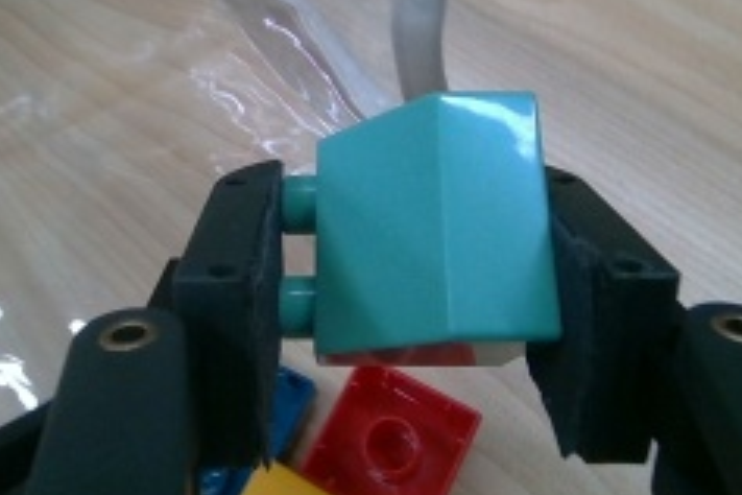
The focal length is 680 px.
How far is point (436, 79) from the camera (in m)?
0.138
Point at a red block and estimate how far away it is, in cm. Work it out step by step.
Pixel: (386, 455)
Edges: (330, 419), (453, 480)
Size in pixels = √((453 − 330)² + (480 − 419)²) = 137 px
Actual size ≈ 3.1 cm
Distance from the camera = focal length × actual size ÷ size in pixels = 680 × 3.1 ÷ 137 = 15.4 cm
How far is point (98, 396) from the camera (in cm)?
6.0
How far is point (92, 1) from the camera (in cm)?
27.2
